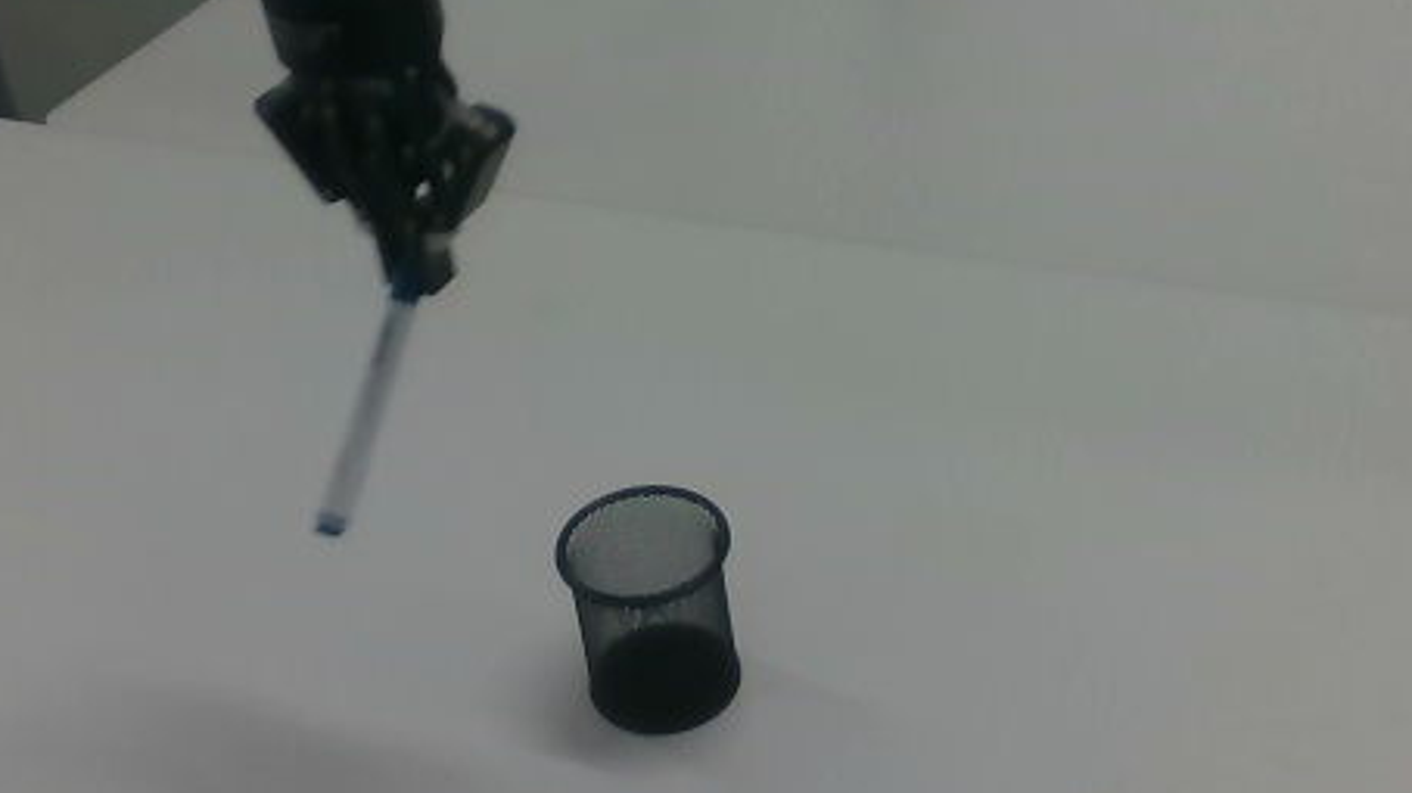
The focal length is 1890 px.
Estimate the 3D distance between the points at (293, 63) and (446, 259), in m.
0.12
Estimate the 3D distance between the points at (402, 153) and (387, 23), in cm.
7.0
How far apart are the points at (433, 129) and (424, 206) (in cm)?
4.5
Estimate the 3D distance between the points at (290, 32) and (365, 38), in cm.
3.2
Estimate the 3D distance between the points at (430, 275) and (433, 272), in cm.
0.2
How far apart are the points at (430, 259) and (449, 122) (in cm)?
8.3
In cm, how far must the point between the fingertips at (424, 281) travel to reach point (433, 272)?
2.0
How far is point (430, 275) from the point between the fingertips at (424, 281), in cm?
2.0
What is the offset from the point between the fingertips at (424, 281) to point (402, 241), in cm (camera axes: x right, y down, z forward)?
-0.9, -1.9, -0.8
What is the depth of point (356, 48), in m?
0.78
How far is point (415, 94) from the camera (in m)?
0.81
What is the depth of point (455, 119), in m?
0.81
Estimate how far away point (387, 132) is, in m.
0.82
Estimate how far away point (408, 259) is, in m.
0.90
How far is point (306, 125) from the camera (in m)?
0.87
